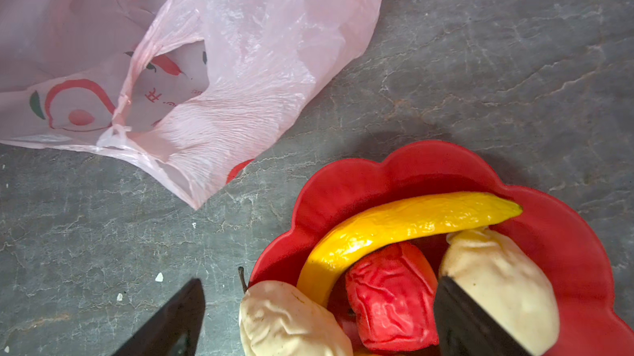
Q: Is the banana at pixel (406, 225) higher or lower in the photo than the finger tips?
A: Higher.
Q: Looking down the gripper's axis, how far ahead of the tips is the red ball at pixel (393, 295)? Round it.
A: About 0.05 m.
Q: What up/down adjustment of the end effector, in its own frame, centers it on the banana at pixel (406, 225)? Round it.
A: 0.05 m down.
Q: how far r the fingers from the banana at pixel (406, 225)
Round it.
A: About 0.12 m.
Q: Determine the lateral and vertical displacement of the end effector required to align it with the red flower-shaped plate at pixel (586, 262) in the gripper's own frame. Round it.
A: 0.18 m right, 0.06 m down.
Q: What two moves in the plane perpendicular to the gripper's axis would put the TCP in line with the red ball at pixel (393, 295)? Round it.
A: 0.05 m right, 0.08 m down.
